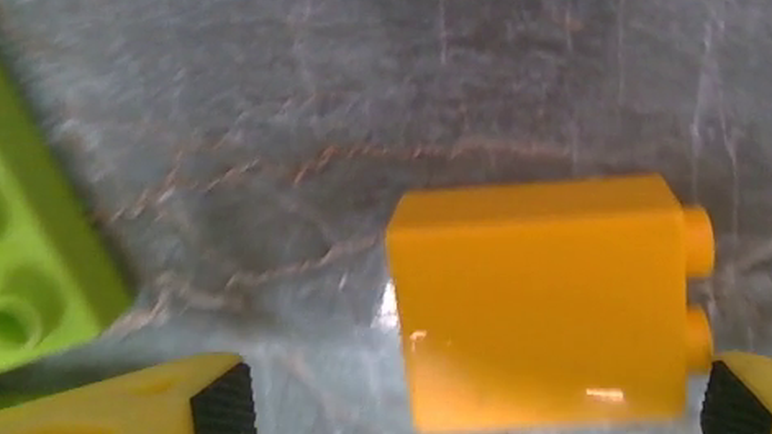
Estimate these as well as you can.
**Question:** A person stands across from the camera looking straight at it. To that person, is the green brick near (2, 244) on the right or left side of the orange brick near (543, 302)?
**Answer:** right

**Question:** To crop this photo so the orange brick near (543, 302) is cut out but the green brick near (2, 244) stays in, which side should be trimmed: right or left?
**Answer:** right

